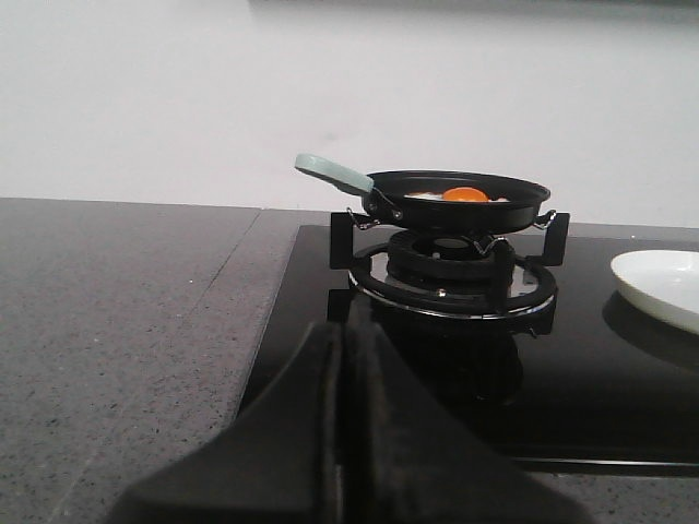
Between the spot at column 87, row 273 and the spot at column 399, row 205, the one lying at greater depth is the spot at column 87, row 273.
Measured from the camera, the spot at column 651, row 314 is 40.4 cm away.
The spot at column 449, row 126 and the spot at column 651, row 314 are 38.3 cm apart.
The camera sees the spot at column 435, row 48 at a depth of 68.6 cm.
Given the spot at column 151, row 297 and the spot at column 449, row 126, the farther one from the lens is the spot at column 449, row 126.
